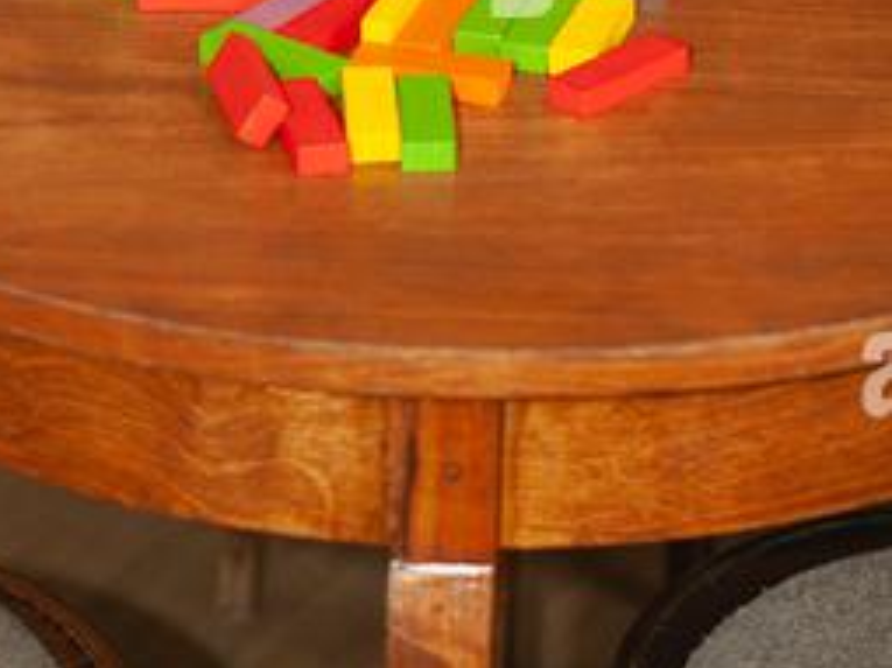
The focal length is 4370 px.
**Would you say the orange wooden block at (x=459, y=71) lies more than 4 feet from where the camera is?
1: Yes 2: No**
1

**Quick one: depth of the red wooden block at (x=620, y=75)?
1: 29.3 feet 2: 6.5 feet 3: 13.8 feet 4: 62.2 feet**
2

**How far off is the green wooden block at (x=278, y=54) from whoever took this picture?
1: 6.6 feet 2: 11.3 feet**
1

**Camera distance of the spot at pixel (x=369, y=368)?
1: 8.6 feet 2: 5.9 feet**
2

